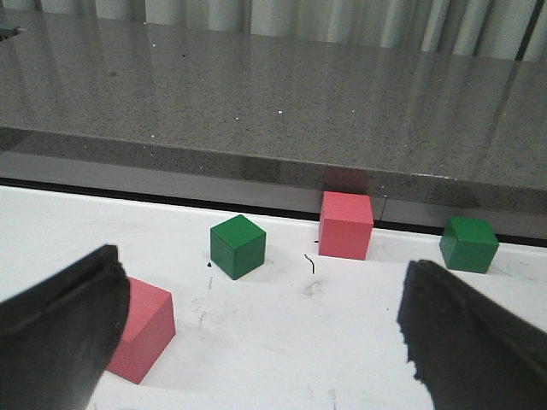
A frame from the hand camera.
Question: Estimate the distance from the camera to the spot at pixel 386,254. No need to be exact.
Answer: 22 inches

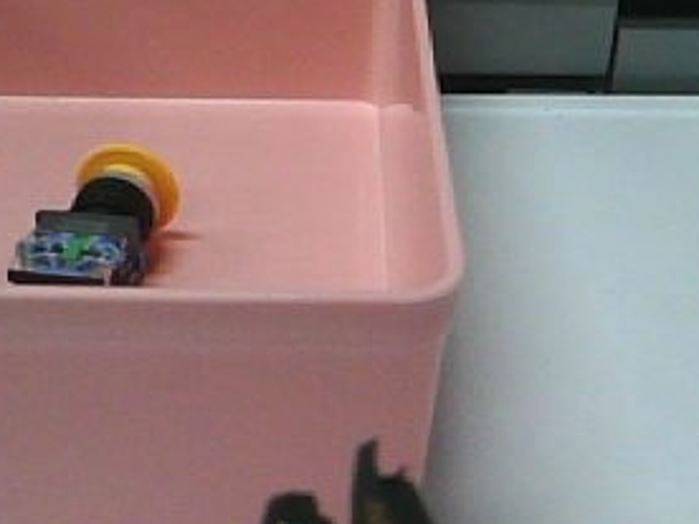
Question: Estimate the distance from the camera to the spot at pixel 74,254. No need to be exact.
Answer: 16 inches

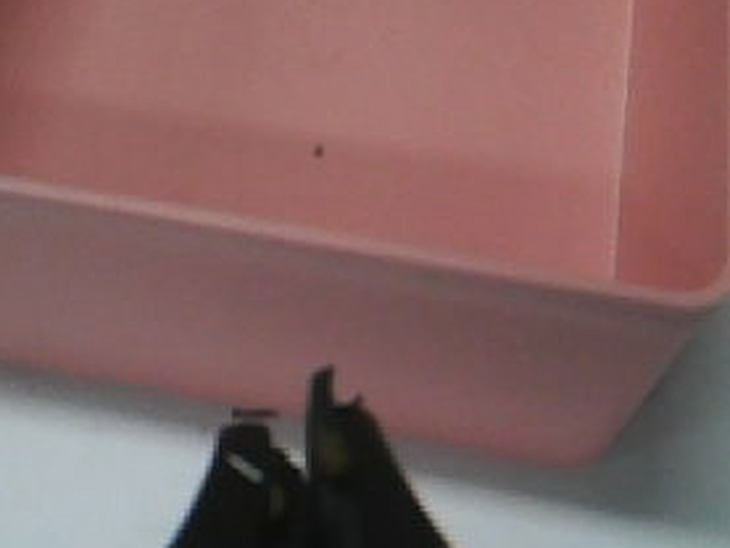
Question: Estimate the distance from the camera to the spot at pixel 596,391. No need to be exact.
Answer: 12 inches

